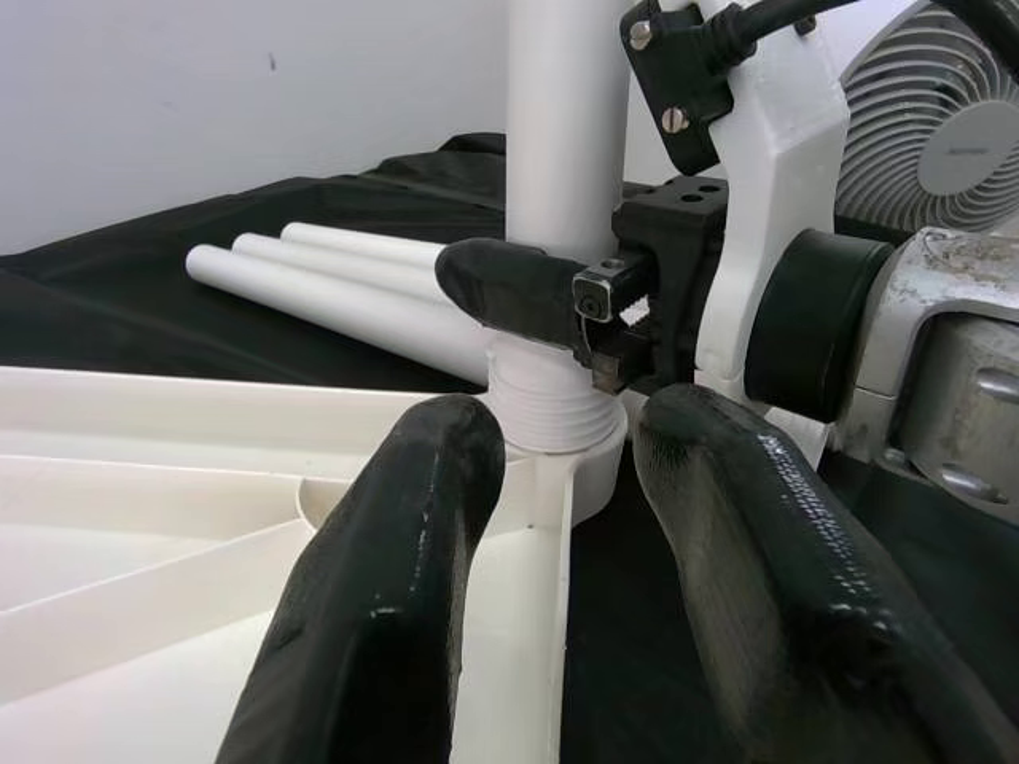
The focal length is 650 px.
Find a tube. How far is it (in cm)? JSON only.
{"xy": [433, 335], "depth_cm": 29.7}
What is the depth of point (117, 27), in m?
0.477
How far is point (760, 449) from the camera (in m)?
0.072
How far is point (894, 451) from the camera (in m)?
0.141
